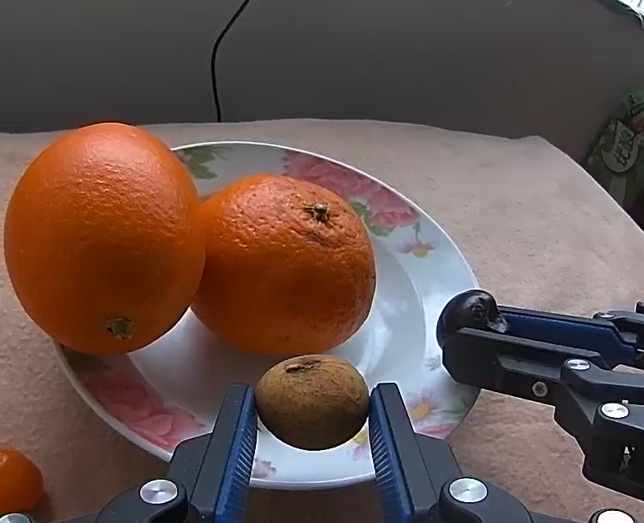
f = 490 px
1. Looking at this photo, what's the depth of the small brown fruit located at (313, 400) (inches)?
Approximately 4 inches.
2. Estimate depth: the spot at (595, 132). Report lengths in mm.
Approximately 764 millimetres.
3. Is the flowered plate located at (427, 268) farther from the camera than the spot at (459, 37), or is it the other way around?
The spot at (459, 37).
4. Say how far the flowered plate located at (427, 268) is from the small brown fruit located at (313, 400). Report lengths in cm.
Approximately 13 centimetres.
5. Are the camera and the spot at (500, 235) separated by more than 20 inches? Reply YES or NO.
NO.
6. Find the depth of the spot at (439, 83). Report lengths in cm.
Approximately 56 centimetres.
